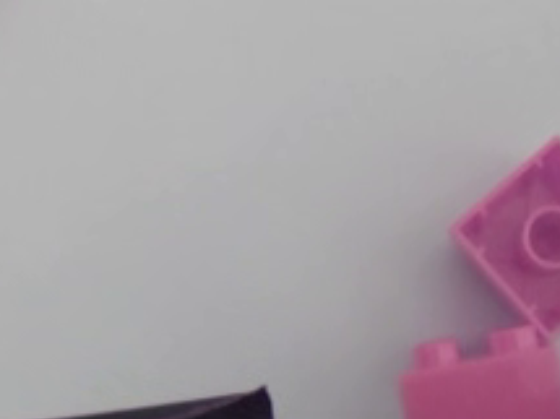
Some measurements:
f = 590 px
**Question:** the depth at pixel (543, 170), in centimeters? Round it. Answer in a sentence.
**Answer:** From the viewpoint of this photo, pixel (543, 170) is 12 centimeters away.

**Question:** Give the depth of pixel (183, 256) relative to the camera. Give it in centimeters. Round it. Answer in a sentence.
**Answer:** The z-distance from the camera to pixel (183, 256) is 16 centimeters.

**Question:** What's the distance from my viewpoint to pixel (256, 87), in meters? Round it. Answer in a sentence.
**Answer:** Relative to the camera, pixel (256, 87) sits at a depth of 0.16 meters.

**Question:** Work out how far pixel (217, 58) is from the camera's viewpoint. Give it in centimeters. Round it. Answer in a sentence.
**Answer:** In camera coordinates, pixel (217, 58) has a depth of 17 centimeters.

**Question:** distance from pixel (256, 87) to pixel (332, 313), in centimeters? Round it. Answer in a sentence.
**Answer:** The segment joining pixel (256, 87) and pixel (332, 313) has a length of 6 centimeters.

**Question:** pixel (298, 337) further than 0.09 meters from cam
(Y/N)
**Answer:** Y

